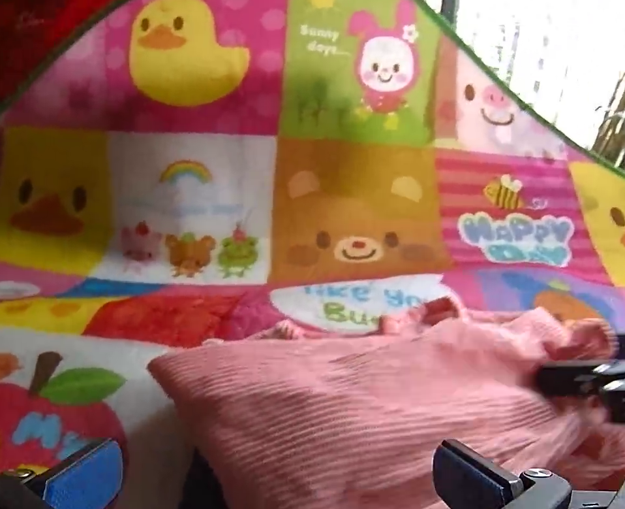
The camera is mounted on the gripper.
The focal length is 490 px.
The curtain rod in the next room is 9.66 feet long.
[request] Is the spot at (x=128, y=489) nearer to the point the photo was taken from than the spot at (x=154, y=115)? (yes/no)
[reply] Yes.
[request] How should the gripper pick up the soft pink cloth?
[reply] Pinch a raised fold gently and lift slowly.
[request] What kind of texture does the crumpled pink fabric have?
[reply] It has narrow ribbed lines running across it.
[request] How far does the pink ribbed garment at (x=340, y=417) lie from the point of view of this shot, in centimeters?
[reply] About 18.0 cm.
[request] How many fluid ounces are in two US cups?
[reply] 16 fluid ounces
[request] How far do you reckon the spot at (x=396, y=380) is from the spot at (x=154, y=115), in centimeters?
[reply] About 39.0 cm.
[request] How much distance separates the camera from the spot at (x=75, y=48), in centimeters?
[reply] About 46.6 cm.
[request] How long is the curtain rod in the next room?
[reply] 9.66 feet
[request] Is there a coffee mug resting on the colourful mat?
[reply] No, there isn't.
